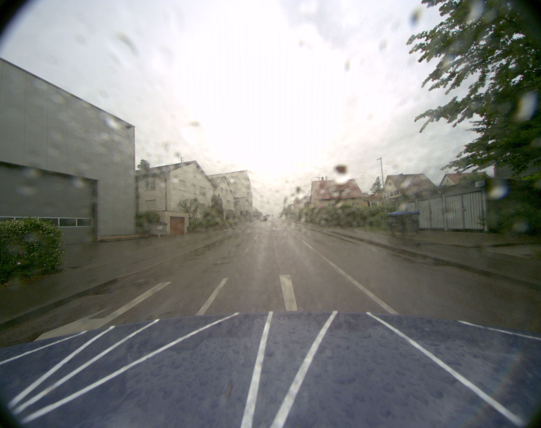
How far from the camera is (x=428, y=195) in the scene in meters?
10.7

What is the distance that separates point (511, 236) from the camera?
7.13 meters

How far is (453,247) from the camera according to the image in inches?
292

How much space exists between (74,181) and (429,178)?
62720 millimetres

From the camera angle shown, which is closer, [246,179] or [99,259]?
[99,259]

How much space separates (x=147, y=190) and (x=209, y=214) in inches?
370

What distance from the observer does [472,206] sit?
8.42m

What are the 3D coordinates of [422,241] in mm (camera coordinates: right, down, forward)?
(7208, 1192, 9077)

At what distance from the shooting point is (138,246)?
12166 millimetres

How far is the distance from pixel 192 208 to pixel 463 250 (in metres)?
28.6

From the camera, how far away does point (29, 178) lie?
12.0 m

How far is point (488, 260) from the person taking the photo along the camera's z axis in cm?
557

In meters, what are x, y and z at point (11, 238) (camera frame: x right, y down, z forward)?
(-6.54, 0.56, 4.77)

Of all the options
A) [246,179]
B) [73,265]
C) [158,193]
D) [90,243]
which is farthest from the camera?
[246,179]

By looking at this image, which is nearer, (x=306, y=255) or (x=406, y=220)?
(x=306, y=255)

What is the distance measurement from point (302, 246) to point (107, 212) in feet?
54.0

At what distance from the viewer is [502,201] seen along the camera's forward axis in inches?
313

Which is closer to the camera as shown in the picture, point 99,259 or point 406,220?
point 99,259

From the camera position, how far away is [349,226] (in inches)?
854

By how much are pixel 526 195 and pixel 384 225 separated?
6938 millimetres

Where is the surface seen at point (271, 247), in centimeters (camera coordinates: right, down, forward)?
(-1, 166, 1018)

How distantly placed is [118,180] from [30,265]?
14.4 meters

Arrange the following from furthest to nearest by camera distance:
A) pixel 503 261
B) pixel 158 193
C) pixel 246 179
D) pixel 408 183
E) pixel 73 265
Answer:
pixel 246 179, pixel 408 183, pixel 158 193, pixel 73 265, pixel 503 261
